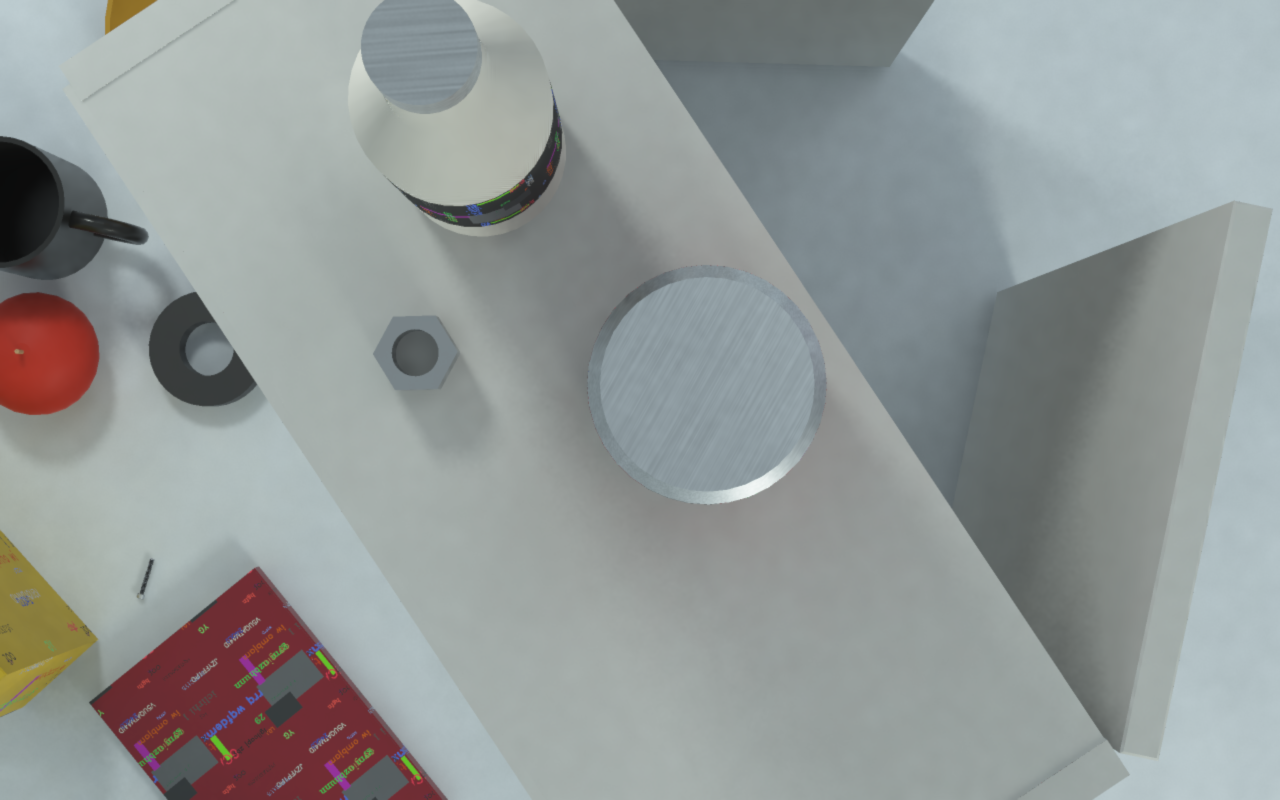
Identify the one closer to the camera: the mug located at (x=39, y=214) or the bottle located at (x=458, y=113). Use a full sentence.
Of the mug located at (x=39, y=214) and the bottle located at (x=458, y=113), the shallower in depth is the bottle.
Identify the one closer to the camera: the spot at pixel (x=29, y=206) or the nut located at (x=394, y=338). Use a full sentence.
Of the spot at pixel (x=29, y=206) and the nut located at (x=394, y=338), the shallower in depth is the nut located at (x=394, y=338).
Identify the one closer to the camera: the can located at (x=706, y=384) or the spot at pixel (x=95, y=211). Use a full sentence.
Of the can located at (x=706, y=384) and the spot at pixel (x=95, y=211), the shallower in depth is the can located at (x=706, y=384).
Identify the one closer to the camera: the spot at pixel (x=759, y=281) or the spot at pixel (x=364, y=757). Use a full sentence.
Of the spot at pixel (x=759, y=281) and the spot at pixel (x=364, y=757), the shallower in depth is the spot at pixel (x=759, y=281).
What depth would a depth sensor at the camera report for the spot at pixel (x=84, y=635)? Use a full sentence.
The scene depth at the spot at pixel (x=84, y=635) is 4.5 feet.
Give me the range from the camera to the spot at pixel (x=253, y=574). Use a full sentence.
The image puts the spot at pixel (x=253, y=574) at a depth of 4.6 feet.
